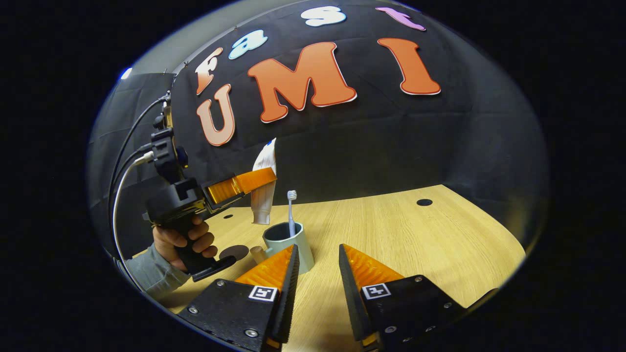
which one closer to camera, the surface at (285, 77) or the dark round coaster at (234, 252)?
The dark round coaster at (234, 252).
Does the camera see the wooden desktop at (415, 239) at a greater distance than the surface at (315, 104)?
No.
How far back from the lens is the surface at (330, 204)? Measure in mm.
568 millimeters.
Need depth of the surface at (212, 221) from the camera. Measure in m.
0.629 meters.
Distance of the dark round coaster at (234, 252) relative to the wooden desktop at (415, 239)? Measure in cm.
42.9 centimeters.
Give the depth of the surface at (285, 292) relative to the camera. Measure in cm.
6.8 centimeters.
